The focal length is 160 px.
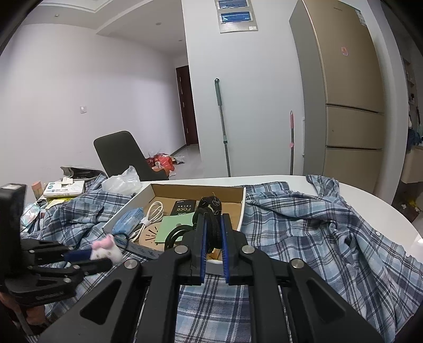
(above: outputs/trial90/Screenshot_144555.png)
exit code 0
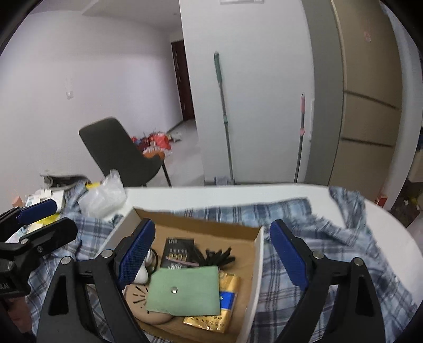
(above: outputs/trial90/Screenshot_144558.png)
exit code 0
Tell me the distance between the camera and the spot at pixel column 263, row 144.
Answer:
123.8 cm
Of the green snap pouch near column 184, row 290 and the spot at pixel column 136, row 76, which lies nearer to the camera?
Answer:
the green snap pouch near column 184, row 290
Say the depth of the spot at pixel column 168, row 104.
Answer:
319.1 cm
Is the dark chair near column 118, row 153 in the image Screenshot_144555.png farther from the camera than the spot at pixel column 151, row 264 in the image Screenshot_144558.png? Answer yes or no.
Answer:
yes
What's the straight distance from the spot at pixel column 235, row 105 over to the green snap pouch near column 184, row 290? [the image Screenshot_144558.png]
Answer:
118.6 cm
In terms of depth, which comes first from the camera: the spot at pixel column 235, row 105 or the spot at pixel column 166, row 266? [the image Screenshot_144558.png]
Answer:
the spot at pixel column 166, row 266
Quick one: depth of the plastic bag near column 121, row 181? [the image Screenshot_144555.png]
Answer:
43.3 cm
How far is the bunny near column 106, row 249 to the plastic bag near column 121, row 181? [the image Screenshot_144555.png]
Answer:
32.1 cm
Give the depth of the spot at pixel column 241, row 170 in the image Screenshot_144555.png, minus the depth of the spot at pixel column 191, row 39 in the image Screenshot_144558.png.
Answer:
57.0 cm
